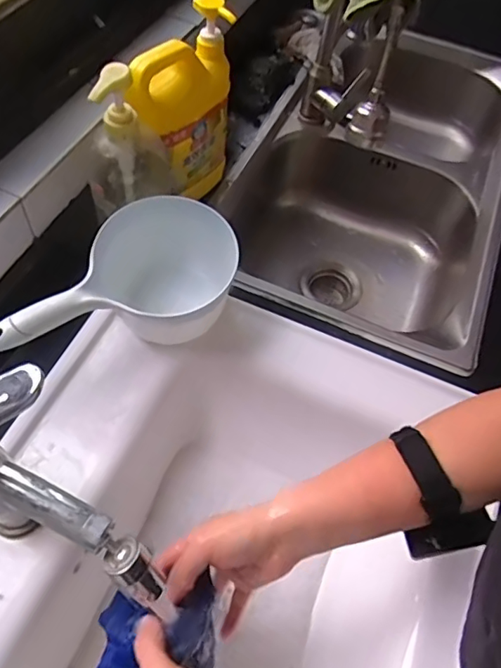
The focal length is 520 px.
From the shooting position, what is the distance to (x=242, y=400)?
23.95 inches

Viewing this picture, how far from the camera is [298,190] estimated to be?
96.8 centimetres

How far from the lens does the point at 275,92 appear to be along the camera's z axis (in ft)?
2.95

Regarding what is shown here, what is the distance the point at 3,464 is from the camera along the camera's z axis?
14.04 inches

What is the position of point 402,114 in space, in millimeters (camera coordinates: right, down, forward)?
(341, -493, 1162)

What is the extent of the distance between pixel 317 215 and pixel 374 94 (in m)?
0.37

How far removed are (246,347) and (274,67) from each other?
0.56 meters

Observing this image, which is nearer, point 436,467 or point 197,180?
point 436,467

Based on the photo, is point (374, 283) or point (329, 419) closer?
point (329, 419)

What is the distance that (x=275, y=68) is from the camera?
35.16 inches

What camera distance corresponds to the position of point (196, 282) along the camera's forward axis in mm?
624

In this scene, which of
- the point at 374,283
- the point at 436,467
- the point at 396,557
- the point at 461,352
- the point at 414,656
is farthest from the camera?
the point at 374,283

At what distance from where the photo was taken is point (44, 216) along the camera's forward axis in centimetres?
57.4

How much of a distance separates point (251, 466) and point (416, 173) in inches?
22.82

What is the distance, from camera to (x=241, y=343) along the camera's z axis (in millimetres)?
612

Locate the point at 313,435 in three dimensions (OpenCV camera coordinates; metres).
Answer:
(0.071, 0.115, 0.604)

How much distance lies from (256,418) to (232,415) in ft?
0.09

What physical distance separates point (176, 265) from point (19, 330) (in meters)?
0.20

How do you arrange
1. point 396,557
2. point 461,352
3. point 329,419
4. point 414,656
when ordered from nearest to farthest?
1. point 414,656
2. point 396,557
3. point 329,419
4. point 461,352

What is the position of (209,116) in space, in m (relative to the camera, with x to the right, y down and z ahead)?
(-0.052, -0.272, 0.643)

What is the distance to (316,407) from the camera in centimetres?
58.8

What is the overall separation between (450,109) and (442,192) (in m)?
0.35
